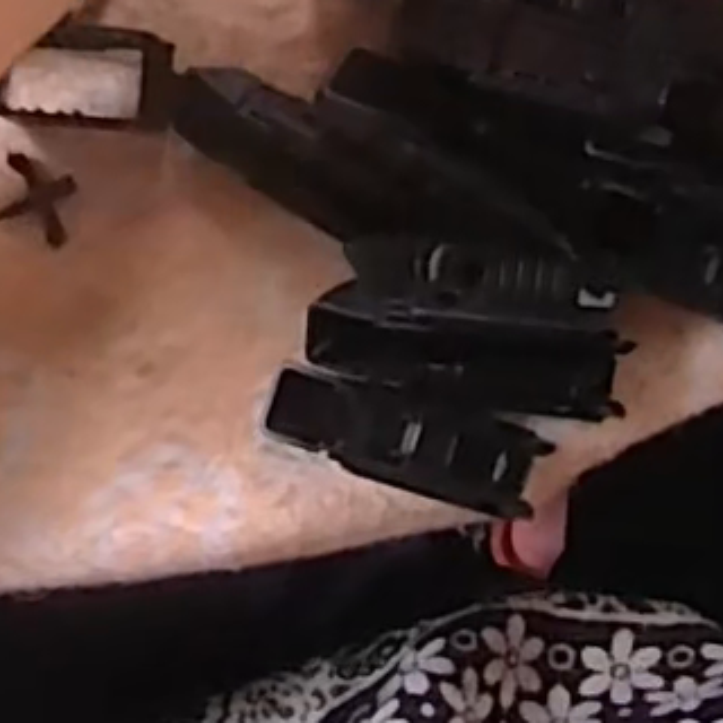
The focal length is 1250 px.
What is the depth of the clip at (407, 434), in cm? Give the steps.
Edges: (270, 402), (527, 478)
Real size ≈ 6.5 cm
Size in pixels = √((527 - 270)² + (478 - 402)²) = 268 px
Distance from the camera = focal length · real size / size in pixels = 1250 · 6.5 / 268 = 30.3 cm
